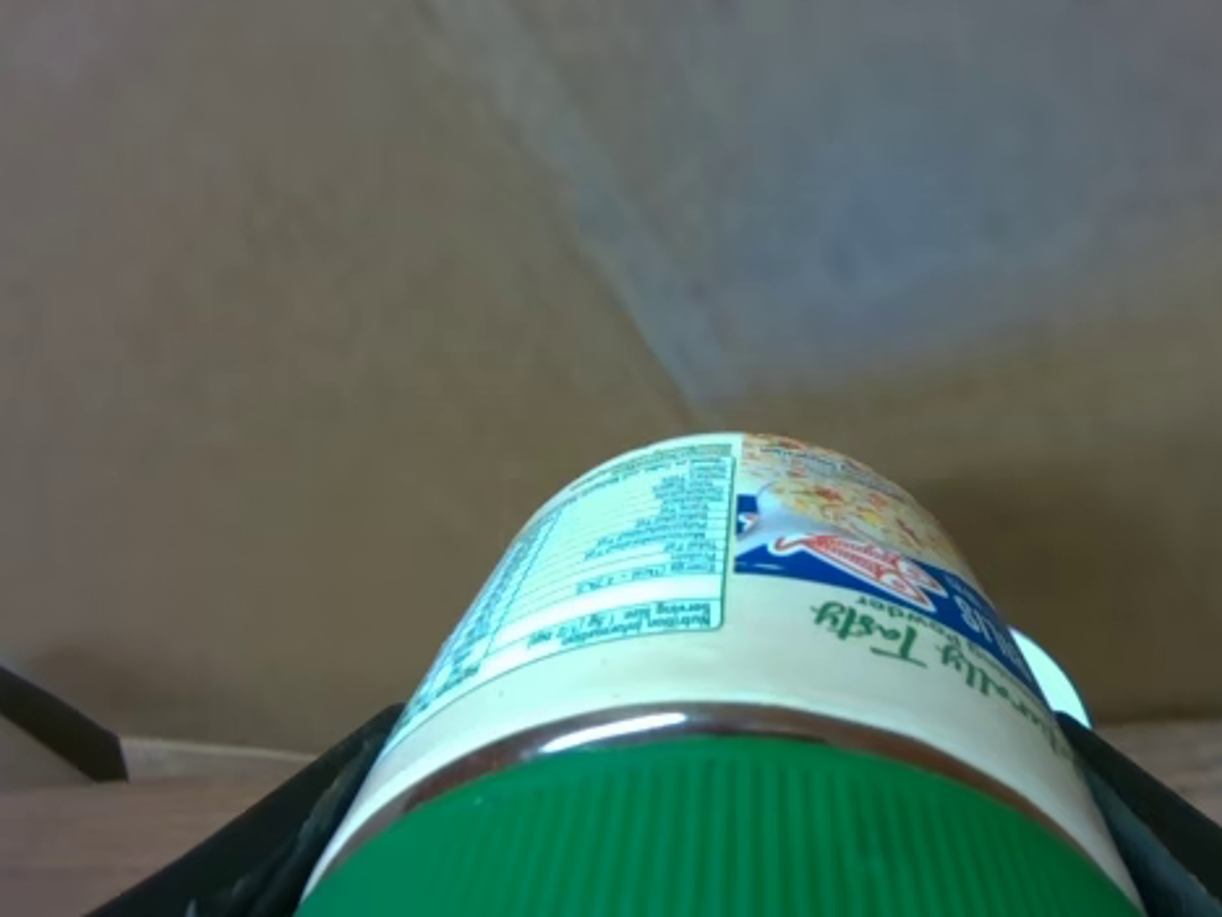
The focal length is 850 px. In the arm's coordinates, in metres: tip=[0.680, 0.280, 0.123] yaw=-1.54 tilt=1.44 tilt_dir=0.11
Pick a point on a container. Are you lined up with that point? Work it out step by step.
Container: at (727, 730)
Where the gripper would land, going straight down: (737, 754)
Gap right in the image ≈ 0.014 m
Gap up in the image ≈ -0.021 m, ignoring height (the point only appears above the landing spot because of the viewpoint)
Image right, in the arm's axes = (cos(yaw), sin(yaw)) = (cos(-1.54), sin(-1.54)) = (0.031, -1.000)
Image up, in the arm's axes = (-sin(yaw), cos(yaw)) = (1.000, 0.031)
Move = gap right × image right + gap up × image up = 0.014 × (0.031, -1.000) + (-0.021) × (1.000, 0.031) = (-0.021, -0.015) m
New position = tip + move = (0.680, 0.280) + (-0.021, -0.015) = (0.659, 0.265) m
Length of the move = √((-0.021)² + (-0.015)²) = 0.026 m
Lined up (within 0.02 m)? 0.026 ≥ 0.02, so no
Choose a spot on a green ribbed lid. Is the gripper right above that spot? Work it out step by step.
Green ribbed lid: at (685, 826)
Where the gripper would land, going straight down: (737, 754)
Gap right in the image ≈ 0.012 m, ignoring height (the point only appears left of the landing spot because of the viewpoint)
Gap up in the image ≈ -0.029 m
Image right, in the arm's axes = (cos(yaw), sin(yaw)) = (cos(-1.54), sin(-1.54)) = (0.031, -1.000)
Image up, in the arm's axes = (-sin(yaw), cos(yaw)) = (1.000, 0.031)
Move = gap right × image right + gap up × image up = 0.012 × (0.031, -1.000) + (-0.029) × (1.000, 0.031) = (-0.029, -0.013) m
New position = tip + move = (0.680, 0.280) + (-0.029, -0.013) = (0.651, 0.267) m
Length of the move = √((-0.029)² + (-0.013)²) = 0.032 m
Lined up (within 0.02 m)? 0.032 ≥ 0.02, so no
